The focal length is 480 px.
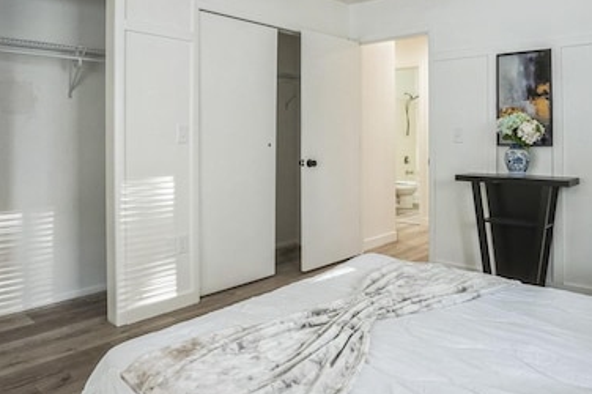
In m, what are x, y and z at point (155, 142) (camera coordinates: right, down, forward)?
(-0.98, -0.39, 3.38)

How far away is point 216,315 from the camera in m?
1.83

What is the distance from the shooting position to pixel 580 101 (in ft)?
11.3

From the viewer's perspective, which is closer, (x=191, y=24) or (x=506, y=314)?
(x=506, y=314)

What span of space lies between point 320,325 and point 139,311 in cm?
210

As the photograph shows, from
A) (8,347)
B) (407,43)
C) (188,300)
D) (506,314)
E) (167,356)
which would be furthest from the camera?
(407,43)

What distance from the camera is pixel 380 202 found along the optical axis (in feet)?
17.6

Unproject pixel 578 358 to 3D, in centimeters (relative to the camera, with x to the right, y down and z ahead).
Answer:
(83, 47, 141)

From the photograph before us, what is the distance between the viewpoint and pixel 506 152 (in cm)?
379

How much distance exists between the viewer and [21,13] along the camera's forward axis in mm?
3467

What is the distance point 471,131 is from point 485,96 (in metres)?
0.32

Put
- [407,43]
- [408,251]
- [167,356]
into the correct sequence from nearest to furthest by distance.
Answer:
[167,356], [408,251], [407,43]

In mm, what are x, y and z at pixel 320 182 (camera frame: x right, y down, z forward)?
(236, -154, 4439)

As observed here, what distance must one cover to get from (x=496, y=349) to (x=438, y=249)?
9.60 ft

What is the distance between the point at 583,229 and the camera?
3.56 m

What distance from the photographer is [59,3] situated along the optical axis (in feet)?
11.9

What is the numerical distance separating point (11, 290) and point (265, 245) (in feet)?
6.14

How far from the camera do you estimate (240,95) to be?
3.90 m

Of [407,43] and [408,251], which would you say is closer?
[408,251]

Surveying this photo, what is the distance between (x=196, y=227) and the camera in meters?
3.68

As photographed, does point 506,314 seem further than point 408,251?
No

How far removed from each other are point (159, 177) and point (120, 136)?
0.40 metres

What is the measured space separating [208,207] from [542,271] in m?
2.56
